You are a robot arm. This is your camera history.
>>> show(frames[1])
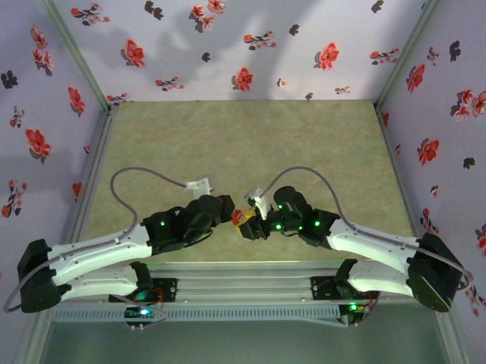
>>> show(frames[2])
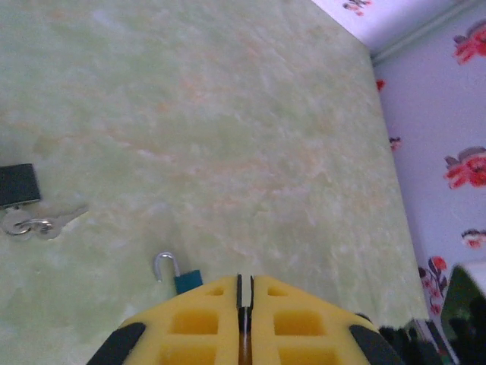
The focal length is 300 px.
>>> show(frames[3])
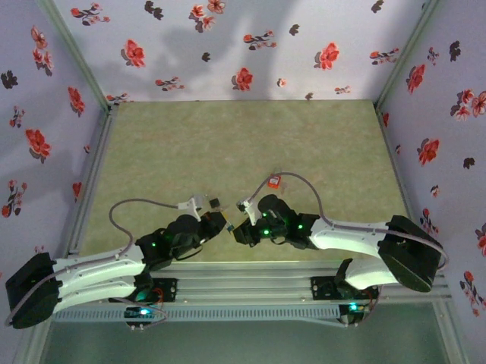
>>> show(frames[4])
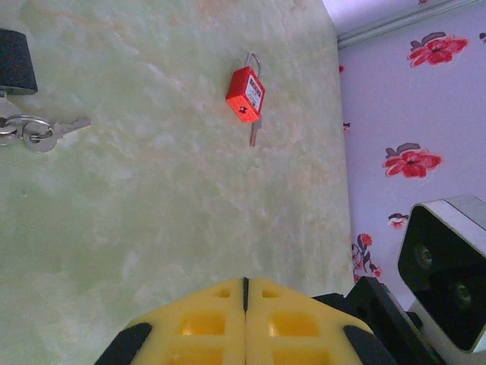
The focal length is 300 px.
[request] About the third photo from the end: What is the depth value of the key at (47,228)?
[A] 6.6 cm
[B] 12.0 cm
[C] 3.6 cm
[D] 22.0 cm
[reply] D
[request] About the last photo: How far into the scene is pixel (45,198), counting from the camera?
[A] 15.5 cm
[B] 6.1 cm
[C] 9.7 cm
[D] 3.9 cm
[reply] A
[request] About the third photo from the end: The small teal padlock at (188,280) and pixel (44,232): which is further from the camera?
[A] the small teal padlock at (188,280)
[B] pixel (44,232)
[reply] A
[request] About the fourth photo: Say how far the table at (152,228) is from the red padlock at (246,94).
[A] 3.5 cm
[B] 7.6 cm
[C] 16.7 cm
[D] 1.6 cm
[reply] C
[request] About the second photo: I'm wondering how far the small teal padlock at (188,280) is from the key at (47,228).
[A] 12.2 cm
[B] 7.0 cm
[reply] A
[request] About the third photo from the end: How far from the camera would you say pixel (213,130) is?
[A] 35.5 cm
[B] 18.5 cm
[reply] A
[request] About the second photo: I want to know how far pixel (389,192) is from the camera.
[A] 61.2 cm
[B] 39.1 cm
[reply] A
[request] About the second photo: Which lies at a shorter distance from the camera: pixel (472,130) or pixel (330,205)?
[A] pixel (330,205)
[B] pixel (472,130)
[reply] A
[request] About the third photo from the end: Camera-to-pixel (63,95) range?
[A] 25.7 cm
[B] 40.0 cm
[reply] A
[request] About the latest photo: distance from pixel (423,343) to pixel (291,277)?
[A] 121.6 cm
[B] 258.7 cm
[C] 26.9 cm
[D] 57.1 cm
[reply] C
